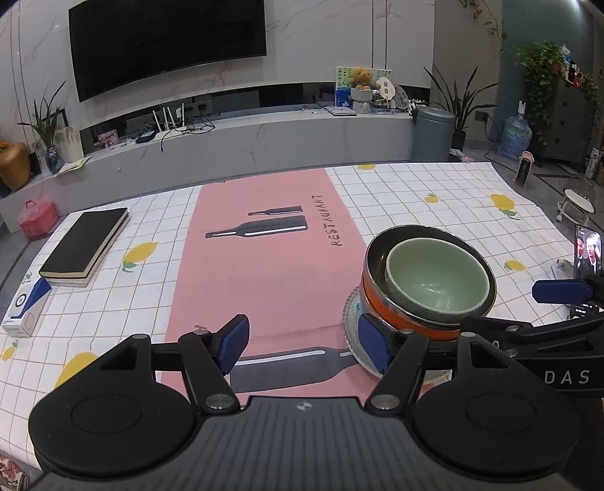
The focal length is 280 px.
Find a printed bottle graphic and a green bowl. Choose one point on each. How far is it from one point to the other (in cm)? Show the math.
Printed bottle graphic: at (290, 224), depth ≈ 47.6 cm
Green bowl: at (433, 278), depth ≈ 25.3 cm
Gap in the image plane ≈ 16.4 cm
Depth gap = 47.6 − 25.3 = 22.3 cm
Distance = √(gap in the image plane² + depth gap²) = √(16.4² + 22.3²) = 27.7 cm
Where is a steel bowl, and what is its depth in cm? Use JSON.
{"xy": [374, 289], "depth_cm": 20.9}
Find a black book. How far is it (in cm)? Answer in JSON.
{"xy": [74, 256], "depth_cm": 38.6}
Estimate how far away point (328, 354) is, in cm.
29.0
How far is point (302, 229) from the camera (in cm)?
46.4
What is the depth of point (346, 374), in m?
0.269
